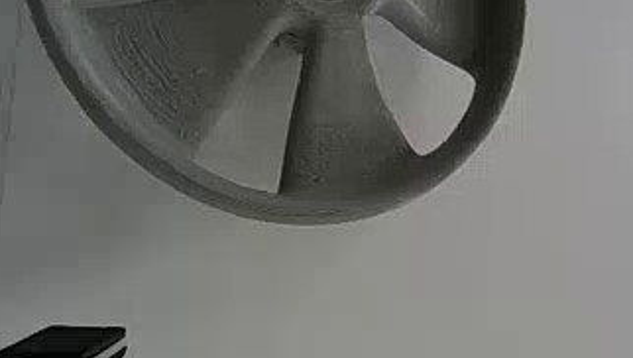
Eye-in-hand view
How far do you reckon the wheel at [335, 107] is from the spot at pixel [358, 248]?
A. 42 mm
B. 140 mm
C. 76 mm
Answer: B. 140 mm
Please report the distance between the lens and the spot at pixel [470, 120].
A. 412 mm
B. 263 mm
C. 168 mm
Answer: B. 263 mm
How much distance lies between the spot at pixel [451, 105] and the spot at pixel [382, 59], point to point?
A. 72 mm
B. 36 mm
C. 18 mm
Answer: A. 72 mm
